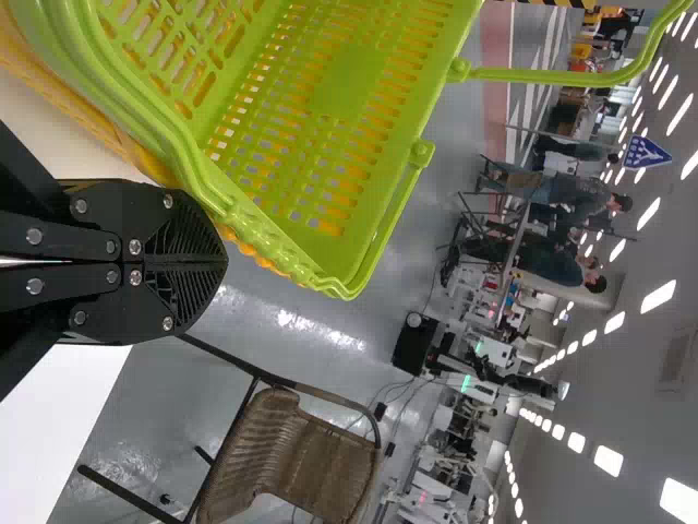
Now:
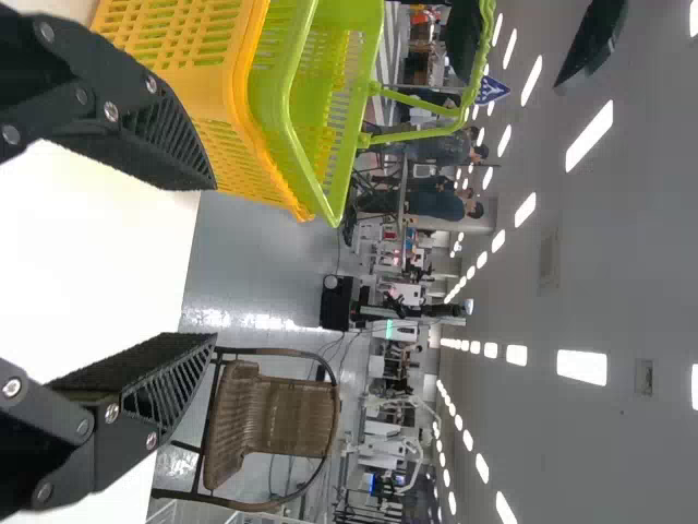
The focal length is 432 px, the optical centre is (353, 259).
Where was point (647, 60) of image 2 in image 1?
out of view
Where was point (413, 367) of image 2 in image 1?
[483, 430]
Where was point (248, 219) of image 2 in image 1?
hidden
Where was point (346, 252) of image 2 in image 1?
[439, 292]
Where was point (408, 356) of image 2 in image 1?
[480, 416]
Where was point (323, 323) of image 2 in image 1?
[395, 361]
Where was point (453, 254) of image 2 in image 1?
[556, 322]
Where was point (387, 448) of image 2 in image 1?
[431, 512]
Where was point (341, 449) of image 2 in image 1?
[382, 495]
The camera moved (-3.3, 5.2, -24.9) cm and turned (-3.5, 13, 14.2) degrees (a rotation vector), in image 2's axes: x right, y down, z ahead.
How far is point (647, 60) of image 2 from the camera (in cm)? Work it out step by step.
Match in image 1: out of view, so can't triangulate
Depth by eye: about 354.2 cm
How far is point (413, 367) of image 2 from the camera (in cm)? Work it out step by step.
Match in image 1: (483, 430)
Lens distortion: small
Without the rotation = (483, 430) rotated by (3.5, -13, -14.2) degrees = (412, 370)
Shift in y = 370 - 367 = 3 px, too small to triangulate
Depth by eye: about 807.7 cm
